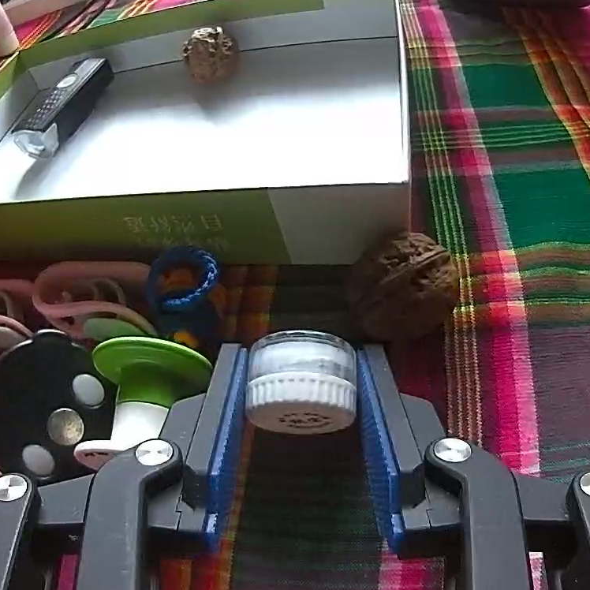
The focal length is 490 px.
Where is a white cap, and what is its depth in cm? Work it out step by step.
Pixel: (301, 375)
Opposite edges: (248, 382), (355, 382)
Size in the image = 355 - 248 = 107 px
Real size ≈ 2.4 cm
Depth = focal length × real size / size in the image = 490 × 2.4 / 107 = 11.0 cm
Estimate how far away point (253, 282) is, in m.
0.154
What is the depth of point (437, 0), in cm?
26.1
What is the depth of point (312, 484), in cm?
11.2
